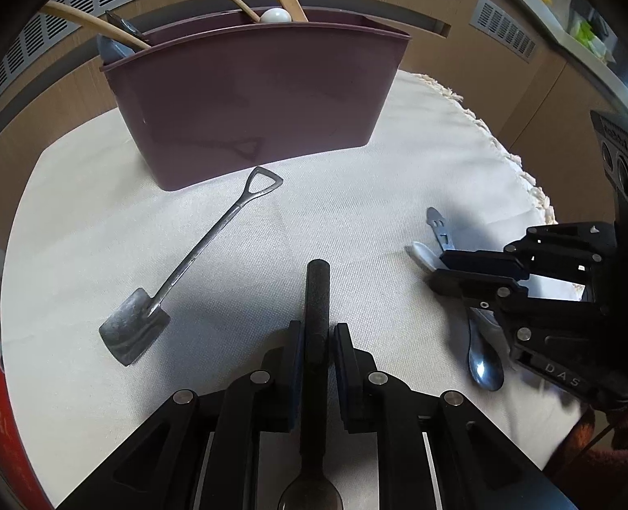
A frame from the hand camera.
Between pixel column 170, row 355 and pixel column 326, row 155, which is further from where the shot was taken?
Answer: pixel column 326, row 155
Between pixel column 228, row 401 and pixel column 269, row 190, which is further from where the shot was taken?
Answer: pixel column 269, row 190
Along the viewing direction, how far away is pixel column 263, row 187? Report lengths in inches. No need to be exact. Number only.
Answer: 6
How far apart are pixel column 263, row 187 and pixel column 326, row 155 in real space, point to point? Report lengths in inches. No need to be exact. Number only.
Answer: 2
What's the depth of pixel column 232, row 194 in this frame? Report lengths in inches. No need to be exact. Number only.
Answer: 6
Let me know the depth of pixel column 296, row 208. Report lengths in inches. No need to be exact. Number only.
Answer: 6
